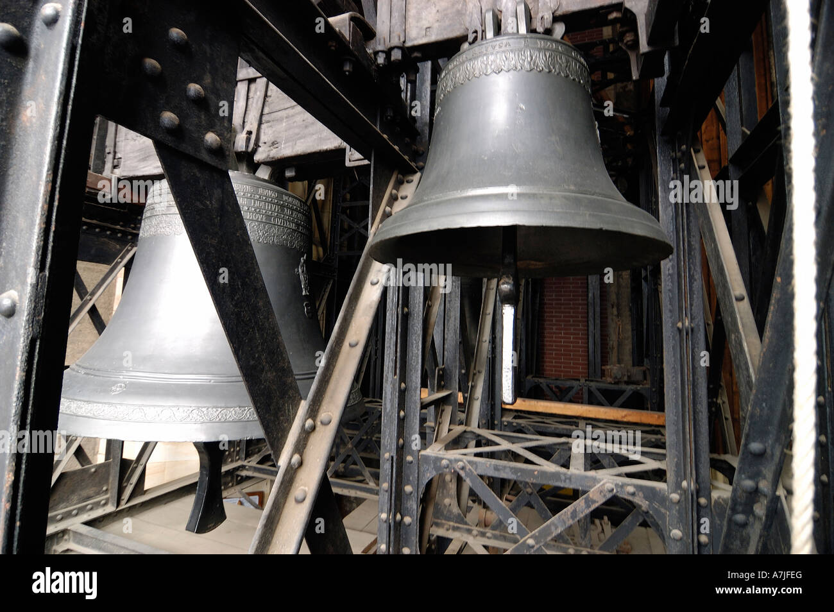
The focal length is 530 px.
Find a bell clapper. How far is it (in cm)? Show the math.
Position in the image: (508, 311)
Opposite edges: (508, 403), (509, 226)
Size in pixels = √((509 − 508)² + (403 − 226)²) = 177 px
Actual size ≈ 63.8 cm
Depth = focal length × actual size ÷ size in pixels = 530 × 63.8 ÷ 177 = 191.0 cm
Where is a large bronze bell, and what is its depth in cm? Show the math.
Position in the image: (518, 172)
Opposite edges: (473, 44), (558, 274)
Size in pixels = √((558 − 473)² + (274 − 44)²) = 245 px
Actual size ≈ 97.6 cm
Depth = focal length × actual size ÷ size in pixels = 530 × 97.6 ÷ 245 = 211.1 cm
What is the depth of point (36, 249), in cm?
119.6
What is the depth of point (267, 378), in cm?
184.5
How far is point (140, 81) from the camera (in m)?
1.43
